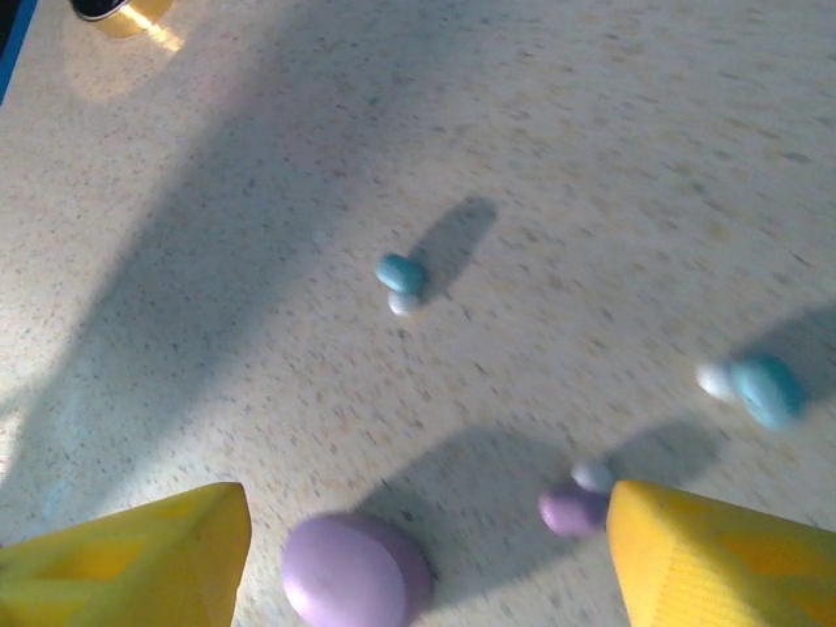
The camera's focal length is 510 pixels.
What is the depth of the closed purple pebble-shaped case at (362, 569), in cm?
20.1
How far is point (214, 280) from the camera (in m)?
0.29
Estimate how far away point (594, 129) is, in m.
0.19
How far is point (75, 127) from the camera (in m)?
0.41
